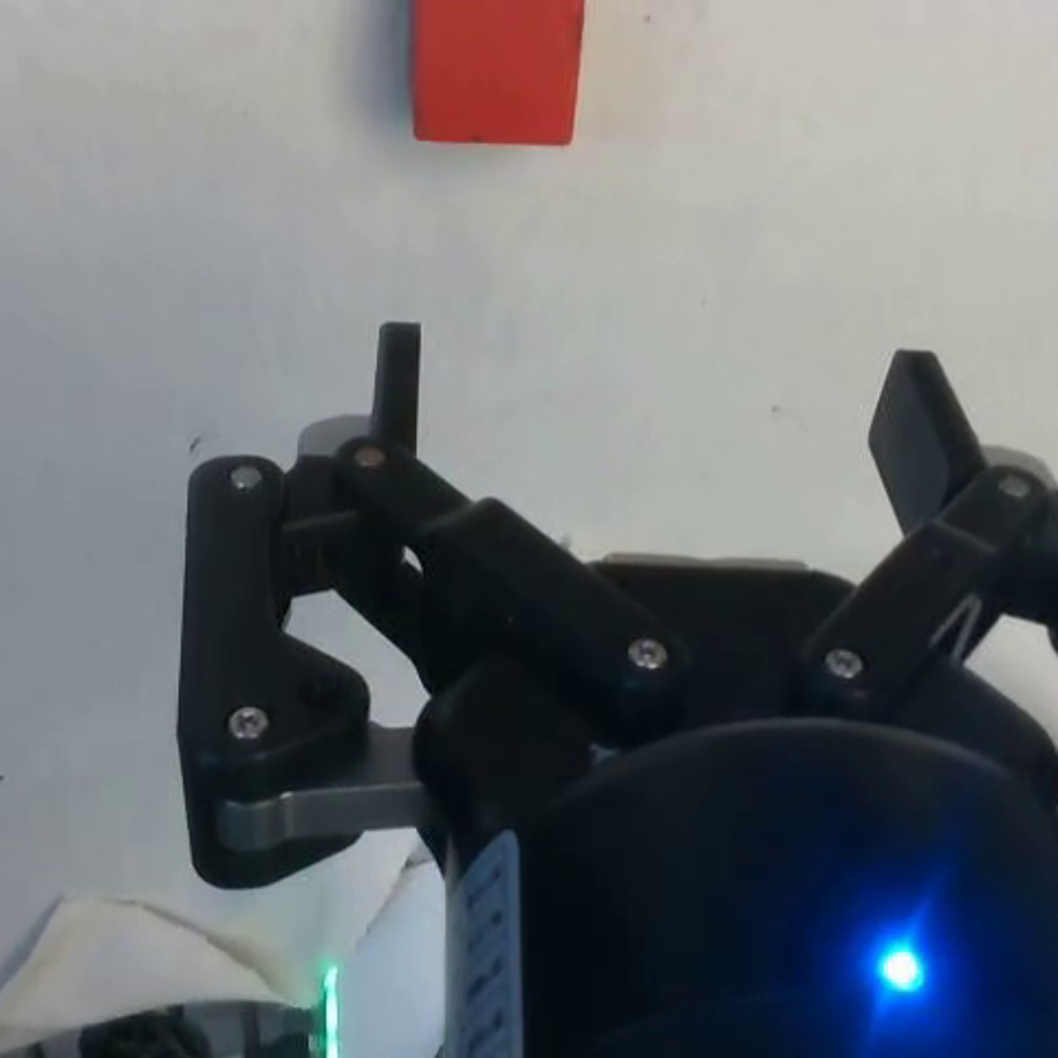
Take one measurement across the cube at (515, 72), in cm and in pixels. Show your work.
Real size ≈ 5.0 cm
Edge pixels: (406, 72), (578, 72)
Size in the image = 578 - 406 = 172 px
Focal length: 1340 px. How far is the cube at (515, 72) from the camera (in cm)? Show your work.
Depth = focal length * real size / size in the image = 1340 * 5.0 / 172 = 39.0 cm
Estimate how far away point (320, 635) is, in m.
0.585
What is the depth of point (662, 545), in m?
0.568
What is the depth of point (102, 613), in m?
0.570
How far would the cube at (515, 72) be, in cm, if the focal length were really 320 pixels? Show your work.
Depth = focal length * real size / size in the image = 320 * 5.0 / 172 = 9.3 cm
